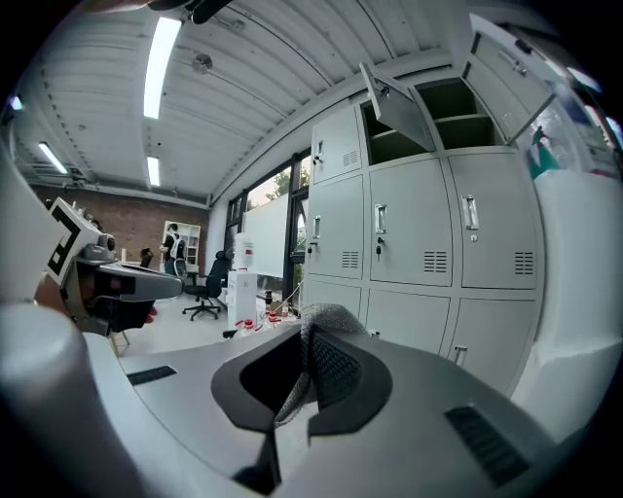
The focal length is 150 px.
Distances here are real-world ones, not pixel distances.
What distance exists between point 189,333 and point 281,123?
3187 millimetres

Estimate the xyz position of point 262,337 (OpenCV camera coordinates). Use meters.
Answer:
(-0.029, 0.054, 0.080)

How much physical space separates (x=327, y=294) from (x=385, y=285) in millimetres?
246

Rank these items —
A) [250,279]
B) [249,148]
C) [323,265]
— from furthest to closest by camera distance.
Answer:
1. [249,148]
2. [250,279]
3. [323,265]

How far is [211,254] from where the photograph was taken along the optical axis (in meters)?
3.891

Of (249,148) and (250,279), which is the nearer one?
(250,279)

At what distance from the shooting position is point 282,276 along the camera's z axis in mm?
2084

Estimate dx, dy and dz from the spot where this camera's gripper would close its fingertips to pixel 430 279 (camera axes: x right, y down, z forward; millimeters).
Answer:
(374, 36, 260)

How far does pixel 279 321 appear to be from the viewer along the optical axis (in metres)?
1.226

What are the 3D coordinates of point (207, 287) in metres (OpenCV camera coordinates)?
(-1.691, 0.620, 2.136)

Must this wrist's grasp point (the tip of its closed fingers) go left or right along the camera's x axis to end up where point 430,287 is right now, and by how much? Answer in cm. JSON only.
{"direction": "right", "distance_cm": 37.3}

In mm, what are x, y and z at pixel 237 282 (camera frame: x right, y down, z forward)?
(-854, 382, 1619)

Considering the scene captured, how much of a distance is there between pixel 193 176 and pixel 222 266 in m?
2.508

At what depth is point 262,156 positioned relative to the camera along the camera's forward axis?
2265 millimetres

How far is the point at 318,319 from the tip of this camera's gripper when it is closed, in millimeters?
16

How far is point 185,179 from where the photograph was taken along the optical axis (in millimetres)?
2920

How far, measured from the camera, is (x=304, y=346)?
93 mm

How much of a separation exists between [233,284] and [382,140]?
192.8 cm

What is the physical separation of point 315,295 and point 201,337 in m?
1.797

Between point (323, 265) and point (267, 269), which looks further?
point (267, 269)

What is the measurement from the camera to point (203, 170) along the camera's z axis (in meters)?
2.737

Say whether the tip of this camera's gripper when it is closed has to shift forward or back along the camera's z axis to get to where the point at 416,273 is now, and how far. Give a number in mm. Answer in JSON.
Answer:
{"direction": "forward", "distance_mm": 292}

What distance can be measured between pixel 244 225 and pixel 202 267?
7.321 ft

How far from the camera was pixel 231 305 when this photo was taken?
1.651 metres

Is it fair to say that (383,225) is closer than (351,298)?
Yes

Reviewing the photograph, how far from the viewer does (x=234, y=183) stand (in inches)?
126.38

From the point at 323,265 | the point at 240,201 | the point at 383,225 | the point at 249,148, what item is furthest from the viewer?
the point at 240,201
